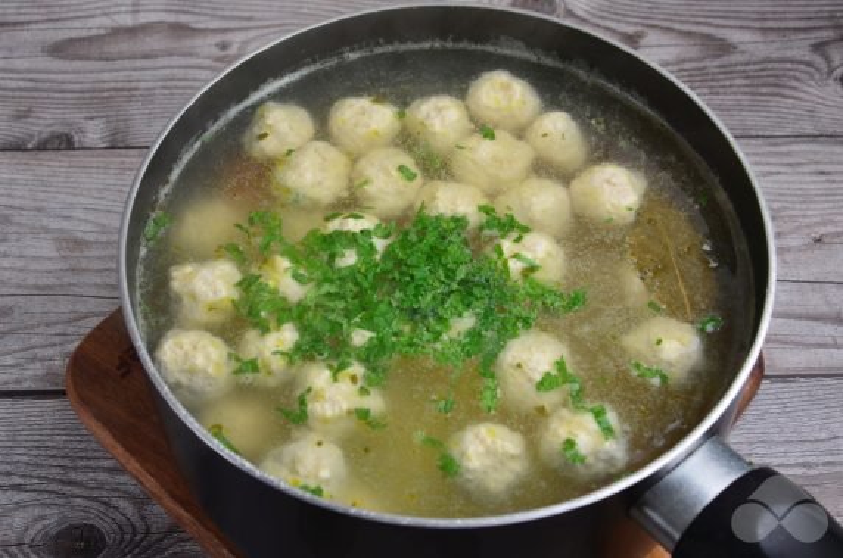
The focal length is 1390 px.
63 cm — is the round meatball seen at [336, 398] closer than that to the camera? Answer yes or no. Yes.
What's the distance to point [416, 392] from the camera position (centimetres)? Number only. 44.1
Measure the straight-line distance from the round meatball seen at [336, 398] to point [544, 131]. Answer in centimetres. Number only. 13.1
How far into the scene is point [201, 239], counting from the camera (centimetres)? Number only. 47.4
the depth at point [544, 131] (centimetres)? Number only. 49.8
